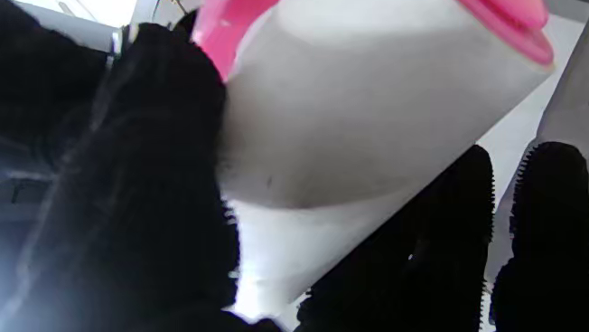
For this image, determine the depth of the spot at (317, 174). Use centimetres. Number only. 9.8
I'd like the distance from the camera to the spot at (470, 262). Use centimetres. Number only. 11.7
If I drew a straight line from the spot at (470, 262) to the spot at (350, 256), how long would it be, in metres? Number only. 0.030
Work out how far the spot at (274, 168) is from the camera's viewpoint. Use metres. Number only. 0.099
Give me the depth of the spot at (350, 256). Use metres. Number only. 0.117
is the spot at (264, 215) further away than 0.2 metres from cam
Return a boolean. False
